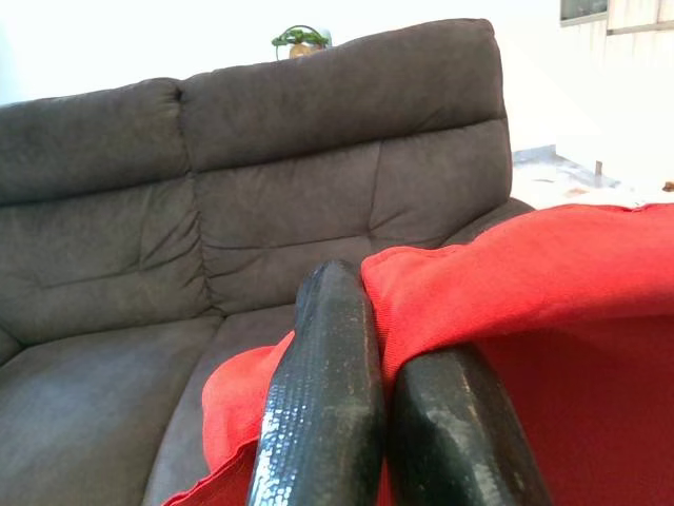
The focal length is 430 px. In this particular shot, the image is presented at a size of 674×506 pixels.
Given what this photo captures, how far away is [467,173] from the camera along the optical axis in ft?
2.932

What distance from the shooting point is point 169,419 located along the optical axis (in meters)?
0.690

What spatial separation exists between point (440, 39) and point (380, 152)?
0.252 meters

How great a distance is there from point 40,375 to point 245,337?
16.16 inches

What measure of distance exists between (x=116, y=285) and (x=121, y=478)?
1.575ft

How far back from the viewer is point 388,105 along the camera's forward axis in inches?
34.41

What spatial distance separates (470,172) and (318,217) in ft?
1.098

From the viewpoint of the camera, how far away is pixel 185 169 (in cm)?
96.0

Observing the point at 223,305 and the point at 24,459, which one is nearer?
the point at 24,459

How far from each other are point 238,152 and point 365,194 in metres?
0.291

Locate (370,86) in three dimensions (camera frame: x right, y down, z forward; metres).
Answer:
(0.058, -0.340, 0.861)

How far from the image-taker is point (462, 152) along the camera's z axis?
0.895m

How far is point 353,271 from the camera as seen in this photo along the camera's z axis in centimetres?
8.1

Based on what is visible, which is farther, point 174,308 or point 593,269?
point 174,308

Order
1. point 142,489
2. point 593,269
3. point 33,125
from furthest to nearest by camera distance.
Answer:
1. point 33,125
2. point 142,489
3. point 593,269

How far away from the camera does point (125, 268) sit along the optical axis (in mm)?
965

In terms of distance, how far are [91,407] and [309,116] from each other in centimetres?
67.1

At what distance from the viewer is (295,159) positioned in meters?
0.930

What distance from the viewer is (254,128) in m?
0.894

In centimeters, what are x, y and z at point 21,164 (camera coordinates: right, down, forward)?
(-69.8, -19.6, 92.0)

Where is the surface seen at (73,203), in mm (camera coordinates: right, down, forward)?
(-613, -116, 965)

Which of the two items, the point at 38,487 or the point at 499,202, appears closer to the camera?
the point at 38,487

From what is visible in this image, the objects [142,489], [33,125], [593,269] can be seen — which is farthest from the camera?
[33,125]
